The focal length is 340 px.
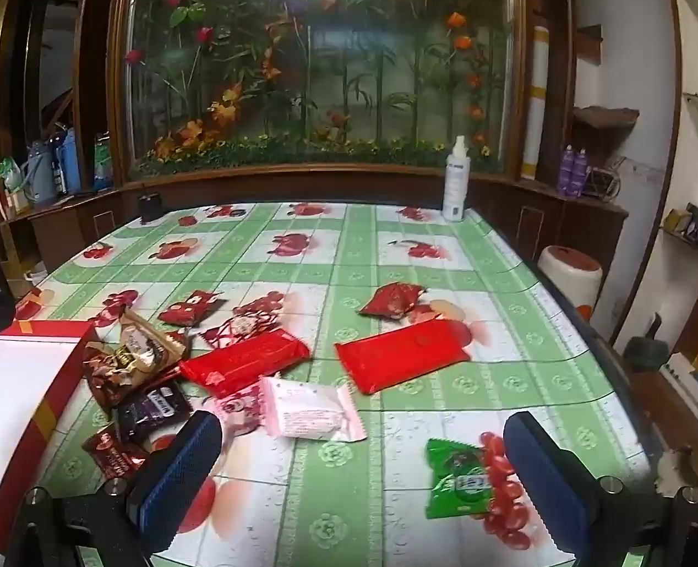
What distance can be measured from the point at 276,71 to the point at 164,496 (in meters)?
1.478

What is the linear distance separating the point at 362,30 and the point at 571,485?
1526 millimetres

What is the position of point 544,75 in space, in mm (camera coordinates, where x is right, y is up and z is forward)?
(896, 1014, 1178)

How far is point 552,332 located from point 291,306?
0.294 metres

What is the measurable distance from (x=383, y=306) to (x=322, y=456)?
6.83 inches

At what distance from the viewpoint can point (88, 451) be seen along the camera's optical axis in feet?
0.573

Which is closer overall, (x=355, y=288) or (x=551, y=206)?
(x=355, y=288)

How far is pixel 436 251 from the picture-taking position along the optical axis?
0.514m

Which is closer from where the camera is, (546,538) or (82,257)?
(546,538)

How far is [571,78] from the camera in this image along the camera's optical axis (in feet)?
3.506

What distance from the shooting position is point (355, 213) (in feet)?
2.214

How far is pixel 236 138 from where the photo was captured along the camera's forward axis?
1322mm

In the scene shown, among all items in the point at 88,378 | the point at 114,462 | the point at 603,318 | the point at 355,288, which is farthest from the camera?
the point at 603,318

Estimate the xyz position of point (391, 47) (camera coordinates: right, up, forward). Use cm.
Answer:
(16.5, 99.5, 116.0)

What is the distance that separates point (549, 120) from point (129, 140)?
197.6 cm

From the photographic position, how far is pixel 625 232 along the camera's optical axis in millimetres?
1204

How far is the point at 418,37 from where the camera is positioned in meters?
1.129

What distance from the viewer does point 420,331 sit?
30.4 centimetres

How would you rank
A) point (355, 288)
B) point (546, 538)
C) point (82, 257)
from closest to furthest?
point (546, 538) < point (355, 288) < point (82, 257)

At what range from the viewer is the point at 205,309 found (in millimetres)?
341

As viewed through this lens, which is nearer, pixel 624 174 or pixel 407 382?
pixel 407 382

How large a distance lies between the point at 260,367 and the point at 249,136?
4.369ft

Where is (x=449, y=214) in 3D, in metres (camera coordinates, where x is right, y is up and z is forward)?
(0.201, 0.141, 0.654)
